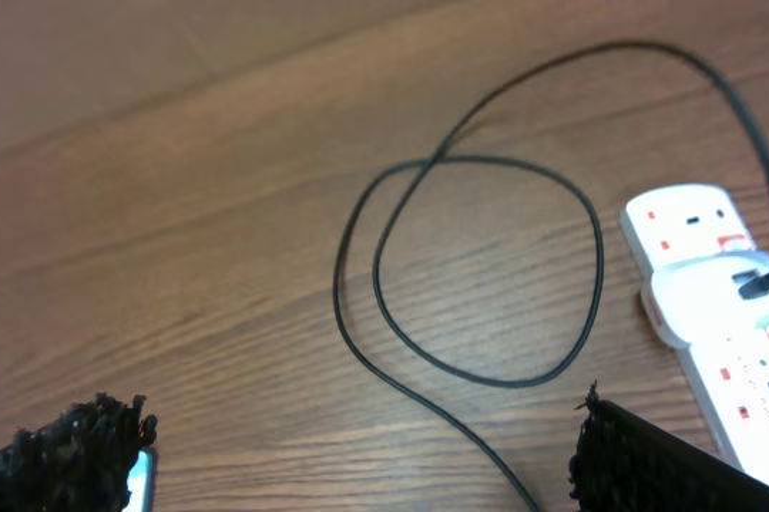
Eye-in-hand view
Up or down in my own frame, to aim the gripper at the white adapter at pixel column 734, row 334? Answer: down
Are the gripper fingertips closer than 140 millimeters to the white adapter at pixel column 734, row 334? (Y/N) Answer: N
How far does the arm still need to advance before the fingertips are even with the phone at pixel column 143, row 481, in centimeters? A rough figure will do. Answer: 18
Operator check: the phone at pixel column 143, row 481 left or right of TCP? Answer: left
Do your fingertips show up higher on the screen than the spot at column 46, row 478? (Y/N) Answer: Y
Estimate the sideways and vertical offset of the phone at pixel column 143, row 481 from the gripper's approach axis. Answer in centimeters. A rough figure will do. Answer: 18 to the left, 25 down
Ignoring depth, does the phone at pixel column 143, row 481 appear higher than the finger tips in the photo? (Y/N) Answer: N
